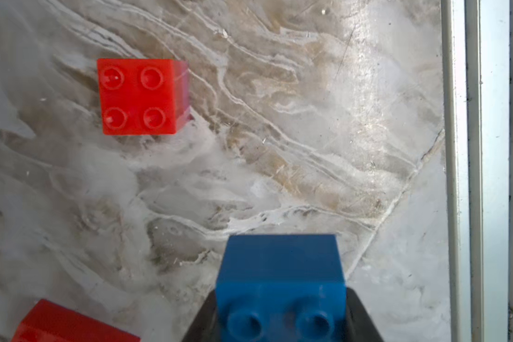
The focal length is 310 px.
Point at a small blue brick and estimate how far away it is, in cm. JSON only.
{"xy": [281, 277], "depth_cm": 7.7}
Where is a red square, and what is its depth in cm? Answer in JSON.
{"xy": [142, 87], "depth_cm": 13.7}
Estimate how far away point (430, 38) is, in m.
0.189
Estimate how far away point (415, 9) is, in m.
0.185
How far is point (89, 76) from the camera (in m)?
0.170
